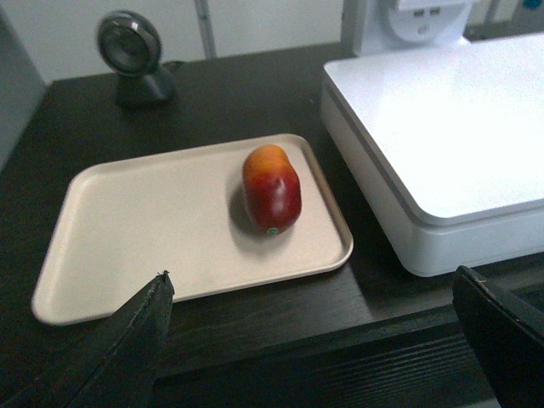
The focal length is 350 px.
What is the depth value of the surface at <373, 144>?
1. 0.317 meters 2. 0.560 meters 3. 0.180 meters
1.
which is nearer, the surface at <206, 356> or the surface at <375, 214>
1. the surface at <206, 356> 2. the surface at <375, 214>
1.
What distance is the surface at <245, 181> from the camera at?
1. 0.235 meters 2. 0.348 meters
2.
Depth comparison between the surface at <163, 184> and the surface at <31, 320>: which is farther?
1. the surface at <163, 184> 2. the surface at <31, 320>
1.
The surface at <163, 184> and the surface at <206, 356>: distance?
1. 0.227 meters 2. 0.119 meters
1.
